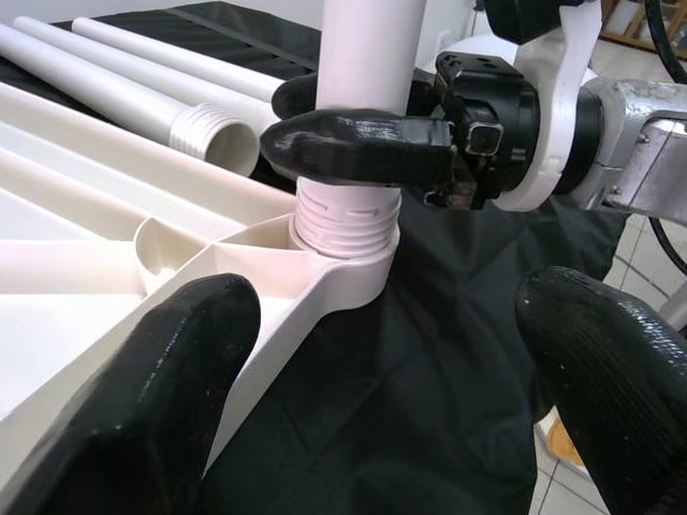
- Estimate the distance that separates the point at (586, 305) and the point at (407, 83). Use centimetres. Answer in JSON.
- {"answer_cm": 14.9}
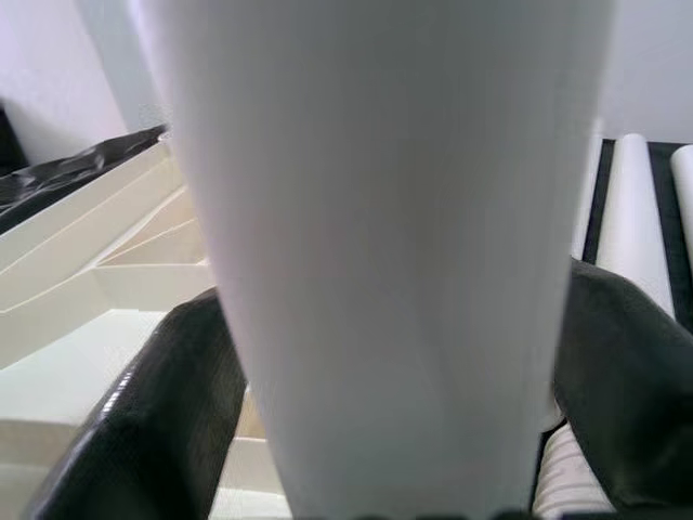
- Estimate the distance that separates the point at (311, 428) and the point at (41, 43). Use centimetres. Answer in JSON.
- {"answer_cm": 95.2}
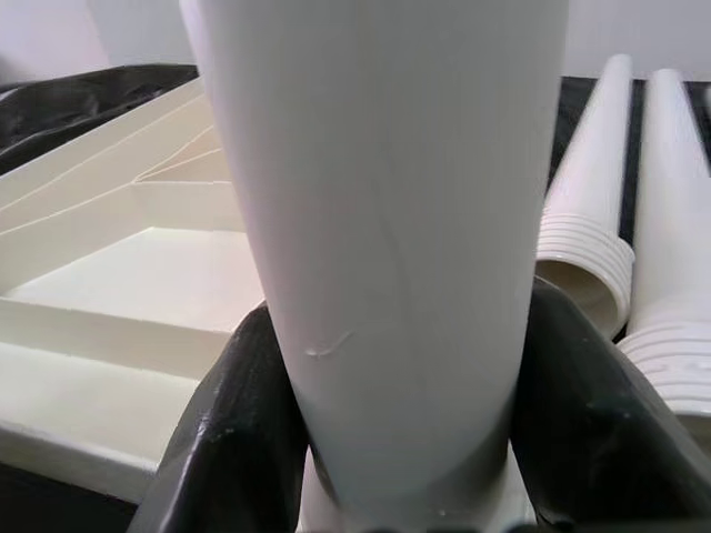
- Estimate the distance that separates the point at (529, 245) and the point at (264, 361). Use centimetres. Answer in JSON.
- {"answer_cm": 3.9}
